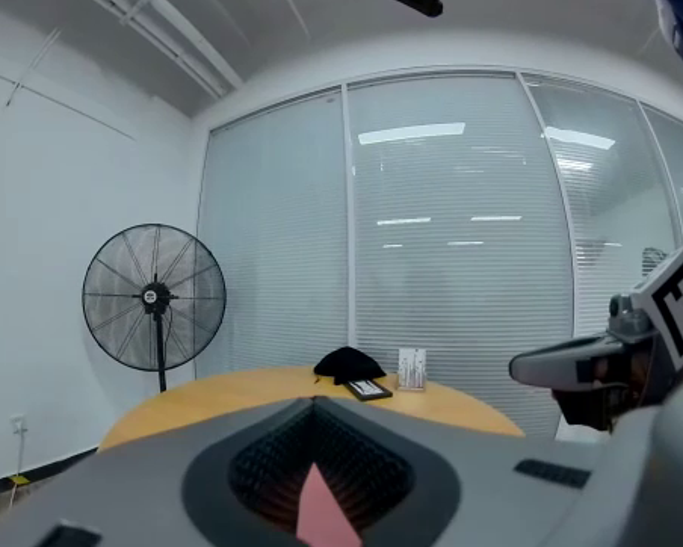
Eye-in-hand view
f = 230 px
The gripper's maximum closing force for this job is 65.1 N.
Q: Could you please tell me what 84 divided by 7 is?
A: It is 12
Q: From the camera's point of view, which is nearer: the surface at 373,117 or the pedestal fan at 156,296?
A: the pedestal fan at 156,296
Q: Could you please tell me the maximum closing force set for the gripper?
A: The maximum closing force is 65.1 N.
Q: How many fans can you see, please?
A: One fan
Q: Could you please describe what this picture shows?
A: A wide-angle view of an indoor room with a rounded wooden table holding a few small items, a black fan, glass panels with blinds behind them, and parts of robotic equipment in the foreground.
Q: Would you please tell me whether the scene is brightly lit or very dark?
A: Brightly lit
